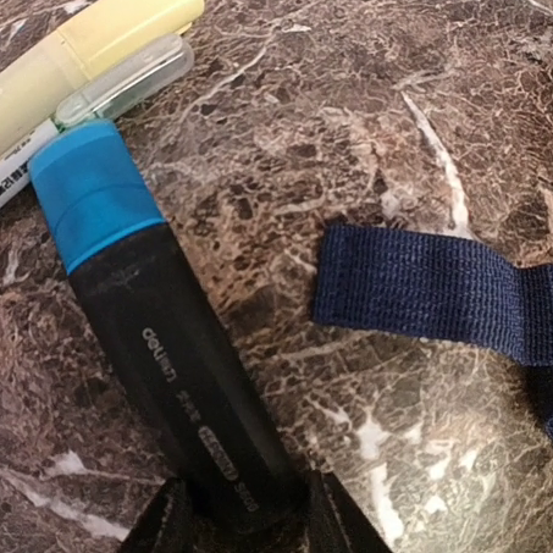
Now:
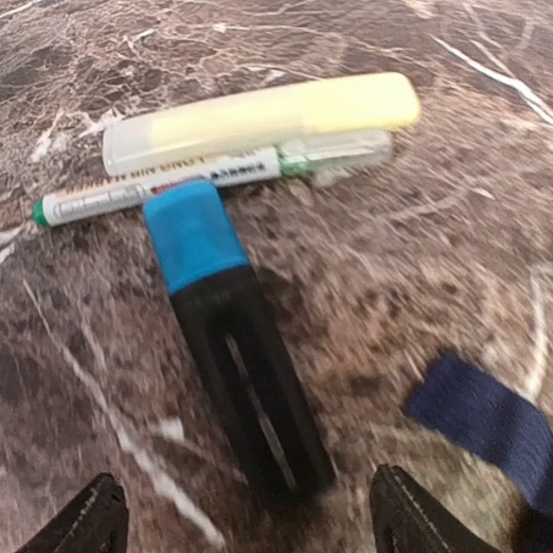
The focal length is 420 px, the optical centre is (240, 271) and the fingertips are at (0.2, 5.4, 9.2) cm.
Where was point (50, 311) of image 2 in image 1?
out of view
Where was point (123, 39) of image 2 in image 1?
out of view
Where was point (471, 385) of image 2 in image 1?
[381, 252]
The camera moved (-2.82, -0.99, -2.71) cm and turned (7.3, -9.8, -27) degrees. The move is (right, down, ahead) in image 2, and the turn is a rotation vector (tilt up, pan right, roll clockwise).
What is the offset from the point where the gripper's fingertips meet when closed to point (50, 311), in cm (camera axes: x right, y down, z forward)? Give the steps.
Same point in image 1: out of view, so can't triangulate
Depth ~ 14.0 cm
Right of the camera ~ -6.8 cm
Down from the camera ~ 1.4 cm
Offset = (right, down, depth) - fingertips = (-6.8, 1.4, 14.0) - (0.2, 5.4, 9.2) = (-7.0, -4.0, 4.8) cm
If I closed now, would that point be between the fingertips? no
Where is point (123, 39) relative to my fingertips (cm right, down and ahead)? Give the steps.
Same point in image 1: out of view, so can't triangulate
Depth ~ 17.8 cm
Right of the camera ~ -5.7 cm
Down from the camera ~ -11.3 cm
Offset = (right, down, depth) - fingertips = (-5.7, -11.3, 17.8) - (0.2, 5.4, 9.2) = (-5.9, -16.7, 8.6) cm
If I closed now, would that point be between the fingertips? no
